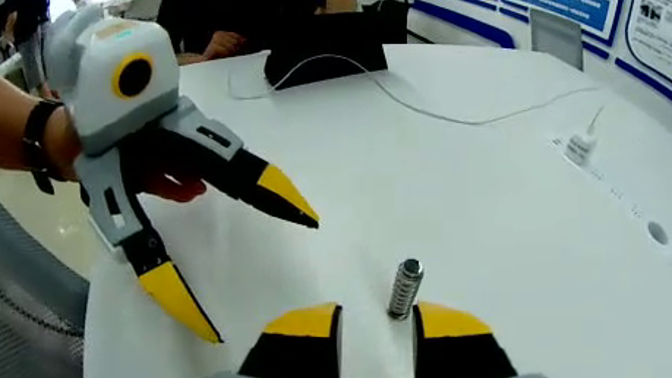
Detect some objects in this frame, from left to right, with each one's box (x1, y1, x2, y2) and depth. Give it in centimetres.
1. silver metal spring: [388, 259, 423, 319], 16.5 cm
2. gray mesh chair: [530, 9, 583, 70], 124.7 cm
3. small white bottle: [565, 107, 603, 167], 36.1 cm

